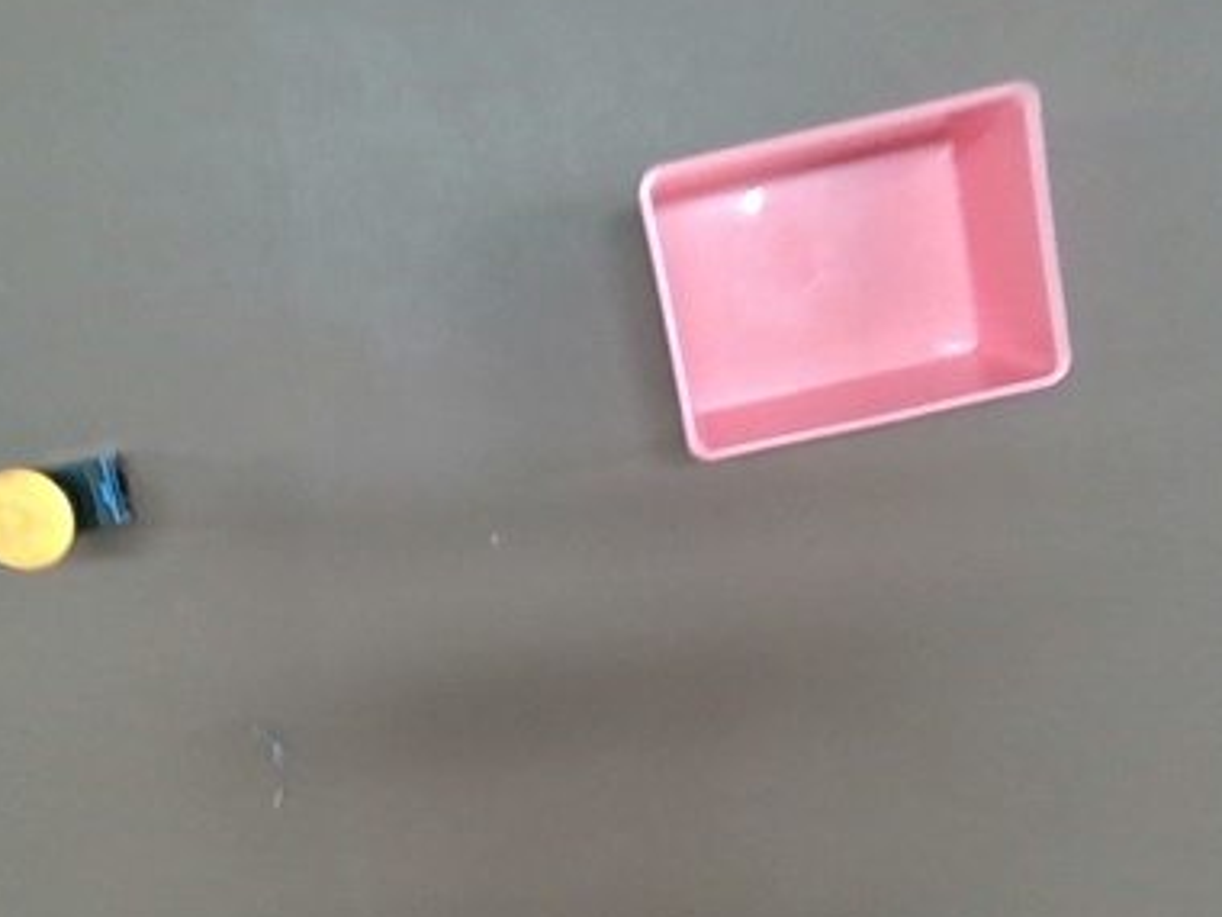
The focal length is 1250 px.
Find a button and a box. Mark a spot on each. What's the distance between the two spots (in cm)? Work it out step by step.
Button: pixel (24, 509), depth: about 47.4 cm
Box: pixel (857, 265), depth: about 51.7 cm
Gap in the image plane: about 34.6 cm
Depth gap = 51.7 - 47.4 = 4.3 cm
Total distance = sqrt(gap in the image plane^2 + depth gap^2) = sqrt(34.6^2 + 4.3^2) = 34.9 cm
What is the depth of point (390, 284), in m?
0.525
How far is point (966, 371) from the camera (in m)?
0.505
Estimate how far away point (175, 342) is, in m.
0.533
